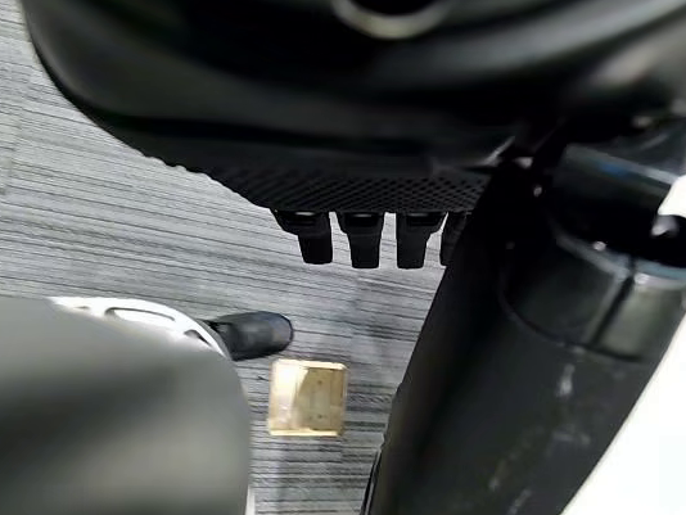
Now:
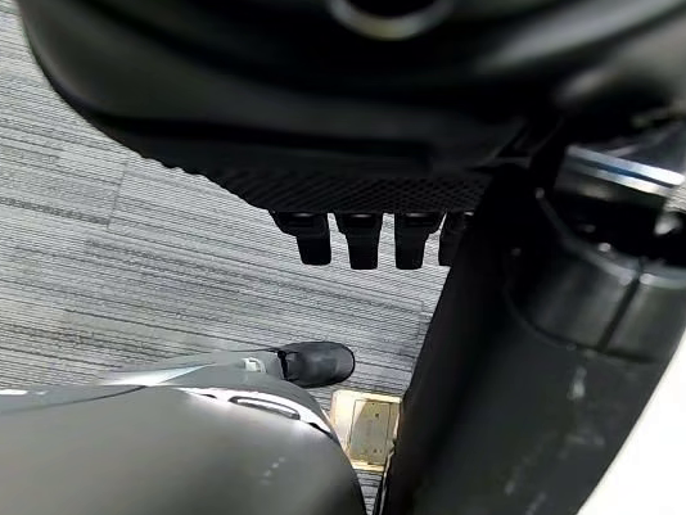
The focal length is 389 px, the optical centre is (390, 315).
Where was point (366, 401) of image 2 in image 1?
[308, 369]
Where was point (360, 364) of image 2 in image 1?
[299, 332]
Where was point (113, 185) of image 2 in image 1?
[7, 150]
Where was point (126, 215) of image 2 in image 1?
[24, 183]
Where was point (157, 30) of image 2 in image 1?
on the gripper
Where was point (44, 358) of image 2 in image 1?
out of view
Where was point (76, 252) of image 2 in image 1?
out of view
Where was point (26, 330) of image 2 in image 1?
out of view
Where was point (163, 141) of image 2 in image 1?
on the gripper
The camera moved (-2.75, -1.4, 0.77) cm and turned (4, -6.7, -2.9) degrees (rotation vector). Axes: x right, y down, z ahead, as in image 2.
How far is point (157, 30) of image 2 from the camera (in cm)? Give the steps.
Match in image 1: it moves with the camera, so can't triangulate
Depth by eye ~ 4.3 cm
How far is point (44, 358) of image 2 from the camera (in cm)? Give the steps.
Match in image 1: out of view, so can't triangulate
Depth by eye ~ 53.4 cm
